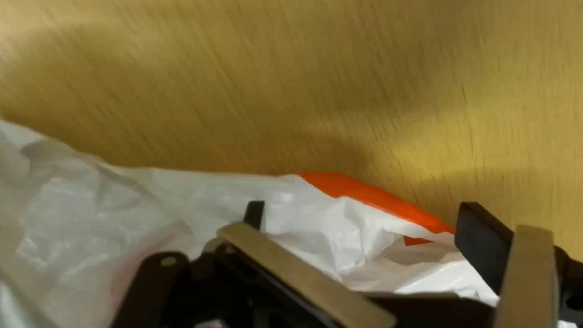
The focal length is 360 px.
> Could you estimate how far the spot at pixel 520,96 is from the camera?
22 centimetres.
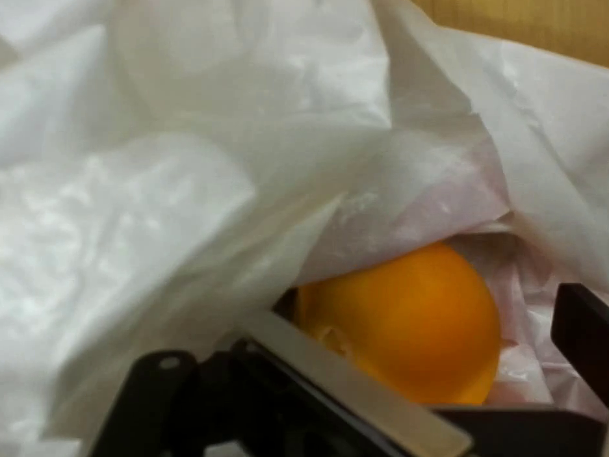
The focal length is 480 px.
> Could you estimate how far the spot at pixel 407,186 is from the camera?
14 centimetres.
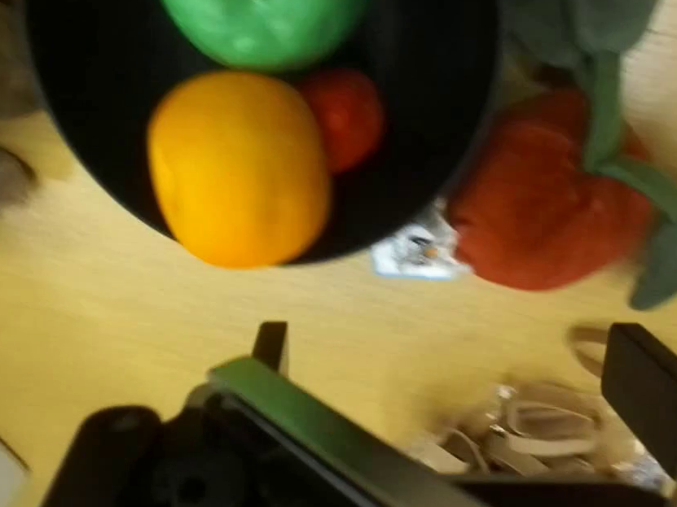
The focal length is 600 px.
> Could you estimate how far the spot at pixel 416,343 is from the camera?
34 centimetres.
